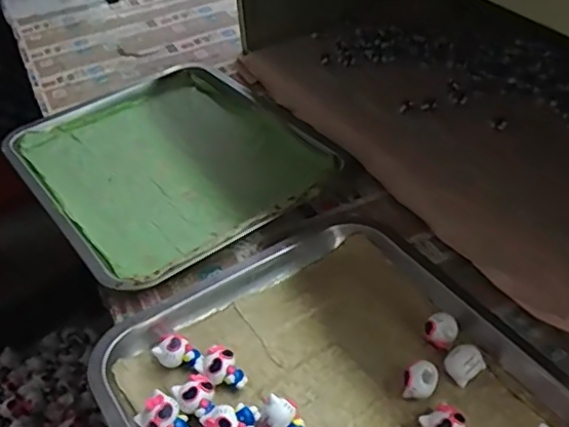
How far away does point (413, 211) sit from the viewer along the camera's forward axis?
54.5 centimetres

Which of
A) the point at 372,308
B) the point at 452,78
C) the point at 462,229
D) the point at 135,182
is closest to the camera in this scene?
the point at 372,308

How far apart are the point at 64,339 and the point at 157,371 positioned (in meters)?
0.349

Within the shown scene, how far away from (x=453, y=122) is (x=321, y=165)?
15.6cm

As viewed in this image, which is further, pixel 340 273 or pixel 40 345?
pixel 40 345

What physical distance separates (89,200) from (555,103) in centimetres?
48.2

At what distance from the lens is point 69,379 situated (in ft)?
2.255

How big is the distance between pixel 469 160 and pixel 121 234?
33.1 cm

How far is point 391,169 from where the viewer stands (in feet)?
1.887

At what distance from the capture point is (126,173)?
0.635 m

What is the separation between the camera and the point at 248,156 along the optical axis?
610 millimetres

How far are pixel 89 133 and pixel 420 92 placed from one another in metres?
0.371

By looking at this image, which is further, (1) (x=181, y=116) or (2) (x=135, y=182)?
(1) (x=181, y=116)

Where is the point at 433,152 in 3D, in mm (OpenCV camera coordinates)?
(143, -59, 596)

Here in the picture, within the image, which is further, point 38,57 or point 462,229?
point 38,57

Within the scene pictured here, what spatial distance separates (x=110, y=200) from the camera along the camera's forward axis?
602 mm

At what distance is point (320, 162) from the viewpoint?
22.77 inches

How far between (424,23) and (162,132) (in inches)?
13.68

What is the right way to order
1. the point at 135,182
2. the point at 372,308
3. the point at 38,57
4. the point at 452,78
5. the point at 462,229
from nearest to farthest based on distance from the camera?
the point at 372,308 → the point at 462,229 → the point at 135,182 → the point at 452,78 → the point at 38,57

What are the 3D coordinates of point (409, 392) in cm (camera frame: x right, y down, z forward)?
(8.2, 11.7, 40.4)

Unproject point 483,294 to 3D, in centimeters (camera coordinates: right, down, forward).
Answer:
(15.2, 6.2, 47.3)

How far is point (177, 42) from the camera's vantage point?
0.868 metres

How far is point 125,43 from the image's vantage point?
34.39 inches
